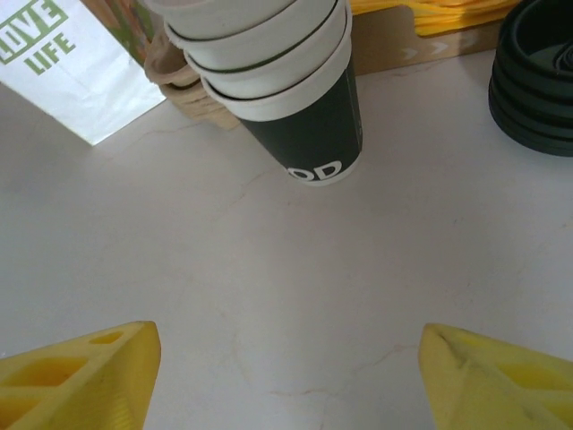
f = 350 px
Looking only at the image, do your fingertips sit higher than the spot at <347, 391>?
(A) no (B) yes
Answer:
(B) yes
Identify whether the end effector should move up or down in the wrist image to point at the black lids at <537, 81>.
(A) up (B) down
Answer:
(A) up
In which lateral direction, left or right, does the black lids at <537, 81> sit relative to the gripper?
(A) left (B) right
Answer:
(B) right
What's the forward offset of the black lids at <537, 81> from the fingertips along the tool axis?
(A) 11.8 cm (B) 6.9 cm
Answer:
(A) 11.8 cm
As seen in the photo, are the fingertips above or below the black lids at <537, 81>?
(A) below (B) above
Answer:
(A) below
